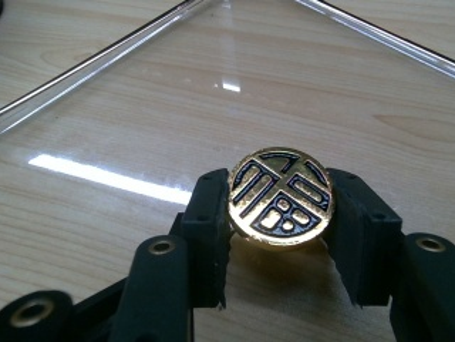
Before the grasp: does the gold knob fit within a 18 millimeters grip aperture?

no

In this picture, how far from the camera is the gold knob in millimetres? No need to be exact.

83 millimeters

